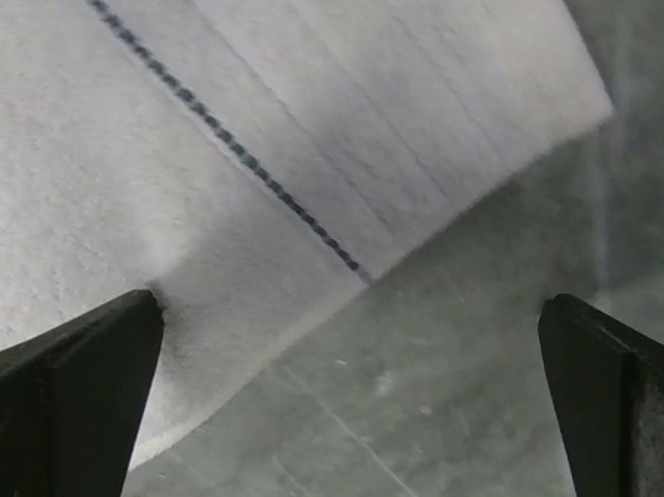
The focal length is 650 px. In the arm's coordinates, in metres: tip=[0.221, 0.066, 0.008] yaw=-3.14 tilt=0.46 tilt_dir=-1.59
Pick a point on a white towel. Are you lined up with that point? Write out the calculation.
White towel: at (103, 86)
Where the gripper would land: (351, 299)
Offset right in the picture ≈ -0.050 m
Offset up in the picture ≈ 0.051 m
Picture right, in the arm's axes = (cos(yaw), sin(yaw)) = (cos(-3.14), sin(-3.14)) = (-1.000, -0.002)
Picture up, in the arm's axes = (-sin(yaw), cos(yaw)) = (0.002, -1.000)
Move = offset right × picture right + offset up × picture up = -0.050 × (-1.000, -0.002) + 0.051 × (0.002, -1.000) = (0.050, -0.051) m
Goal = tip + move = (0.221, 0.066) + (0.050, -0.051) = (0.271, 0.015) m
Length of the move = √(0.050² + (-0.051)²) = 0.071 m
Lined up (within 0.02 m)? 0.071 ≥ 0.02, so no
